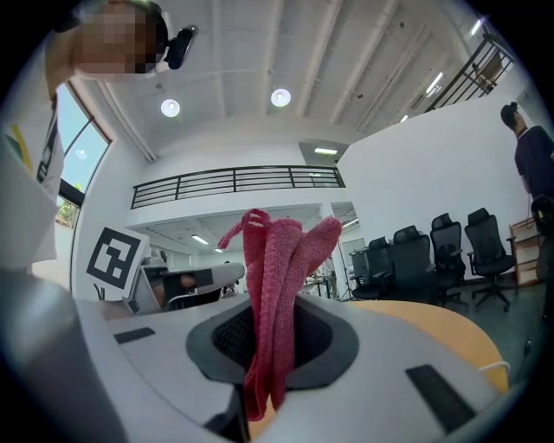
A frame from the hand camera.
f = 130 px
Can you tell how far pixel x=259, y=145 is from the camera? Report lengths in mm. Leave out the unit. 3831
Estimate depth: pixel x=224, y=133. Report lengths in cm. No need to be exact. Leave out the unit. 369
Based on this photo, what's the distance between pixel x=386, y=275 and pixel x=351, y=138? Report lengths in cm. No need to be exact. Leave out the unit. 583
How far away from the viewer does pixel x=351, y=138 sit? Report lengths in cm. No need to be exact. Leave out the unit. 454
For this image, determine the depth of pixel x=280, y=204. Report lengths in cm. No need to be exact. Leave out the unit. 311
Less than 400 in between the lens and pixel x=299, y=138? Yep
